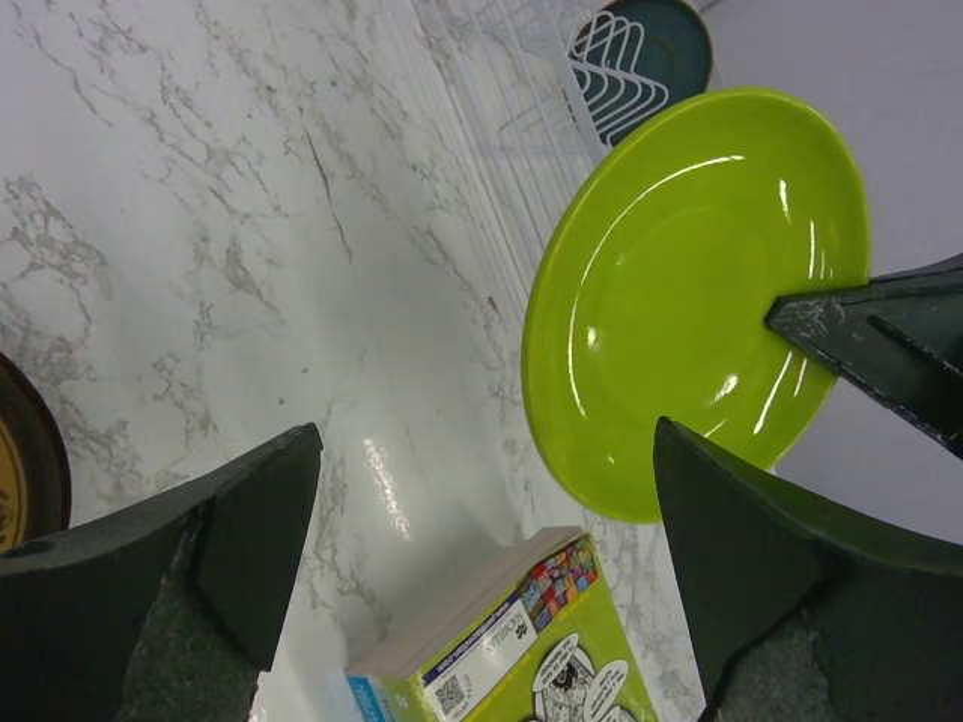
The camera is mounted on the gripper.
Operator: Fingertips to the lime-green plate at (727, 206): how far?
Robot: 126 mm
